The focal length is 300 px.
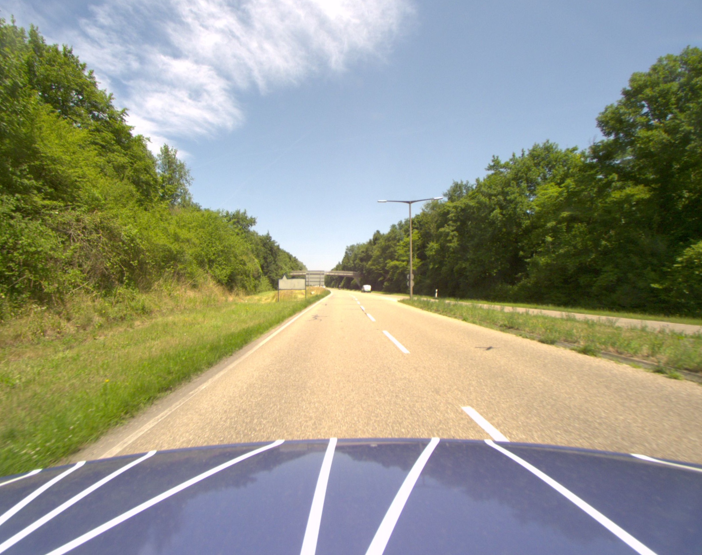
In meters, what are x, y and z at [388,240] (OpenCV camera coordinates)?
(8.63, -8.71, 72.58)

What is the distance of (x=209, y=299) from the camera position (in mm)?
18648

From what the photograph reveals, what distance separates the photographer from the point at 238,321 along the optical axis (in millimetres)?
13563

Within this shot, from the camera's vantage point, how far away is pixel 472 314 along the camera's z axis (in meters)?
13.8

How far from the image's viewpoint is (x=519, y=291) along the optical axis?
30314 millimetres

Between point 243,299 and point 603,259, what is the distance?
95.1 ft

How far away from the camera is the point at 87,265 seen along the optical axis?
10.2 metres

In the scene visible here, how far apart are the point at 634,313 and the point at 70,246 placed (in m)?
28.8

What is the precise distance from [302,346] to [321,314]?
8.75 meters

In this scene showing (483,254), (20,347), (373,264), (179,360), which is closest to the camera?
(179,360)

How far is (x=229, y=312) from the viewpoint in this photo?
58.3ft

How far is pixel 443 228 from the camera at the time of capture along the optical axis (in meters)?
45.3

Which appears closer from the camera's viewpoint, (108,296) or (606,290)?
(108,296)

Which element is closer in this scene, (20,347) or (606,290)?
(20,347)

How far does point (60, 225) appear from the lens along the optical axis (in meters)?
10.1

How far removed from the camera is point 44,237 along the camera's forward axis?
8167 millimetres

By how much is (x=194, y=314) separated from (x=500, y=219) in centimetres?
2745

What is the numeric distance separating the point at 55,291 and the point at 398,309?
666 inches

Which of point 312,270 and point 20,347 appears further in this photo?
point 312,270

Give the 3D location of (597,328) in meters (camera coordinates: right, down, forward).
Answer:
(7.18, 1.52, 9.26)

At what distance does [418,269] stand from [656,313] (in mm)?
44535

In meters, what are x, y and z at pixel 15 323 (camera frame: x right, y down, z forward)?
(-8.74, 1.20, 7.30)

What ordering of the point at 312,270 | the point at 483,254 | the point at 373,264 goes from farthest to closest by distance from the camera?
1. the point at 373,264
2. the point at 312,270
3. the point at 483,254
